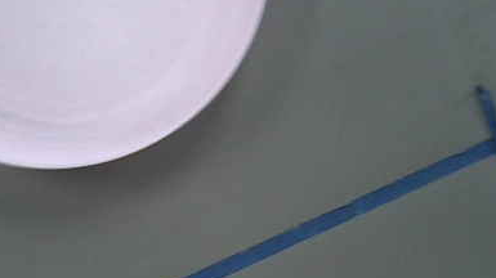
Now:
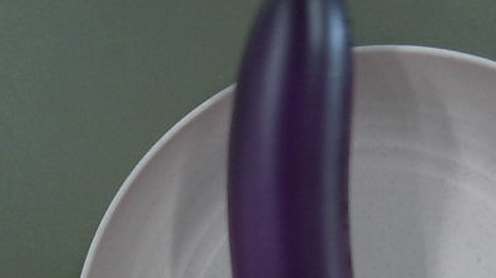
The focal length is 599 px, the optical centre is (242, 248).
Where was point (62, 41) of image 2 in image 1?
out of view
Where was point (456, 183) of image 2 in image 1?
out of view
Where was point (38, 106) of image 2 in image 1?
out of view
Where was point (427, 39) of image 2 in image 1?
out of view
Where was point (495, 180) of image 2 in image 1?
out of view
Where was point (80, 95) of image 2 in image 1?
out of view
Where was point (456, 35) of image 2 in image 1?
out of view
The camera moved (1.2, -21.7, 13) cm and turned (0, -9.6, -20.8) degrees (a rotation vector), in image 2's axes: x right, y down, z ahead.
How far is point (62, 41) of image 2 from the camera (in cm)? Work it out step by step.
Match in image 1: out of view, so can't triangulate
Depth ≈ 26.3 cm
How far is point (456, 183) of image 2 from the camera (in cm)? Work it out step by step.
Match in image 1: out of view, so can't triangulate
Depth ≈ 23.3 cm
